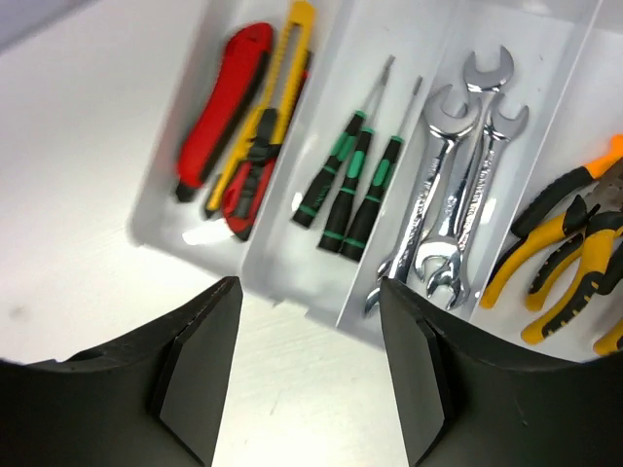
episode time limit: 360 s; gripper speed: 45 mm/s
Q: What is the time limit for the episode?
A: 360 s
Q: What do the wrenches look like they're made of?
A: Shiny metal
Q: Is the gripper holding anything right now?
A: No, its black fingers are open with nothing between them.
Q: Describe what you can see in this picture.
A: Two black gripper fingers are in front of white trays on a white surface, with utility knives, small screwdrivers, wrenches and pliers sorted into the trays.
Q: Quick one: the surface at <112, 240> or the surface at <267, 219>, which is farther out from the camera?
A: The surface at <112, 240>.
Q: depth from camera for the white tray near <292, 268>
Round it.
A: 31 centimeters.
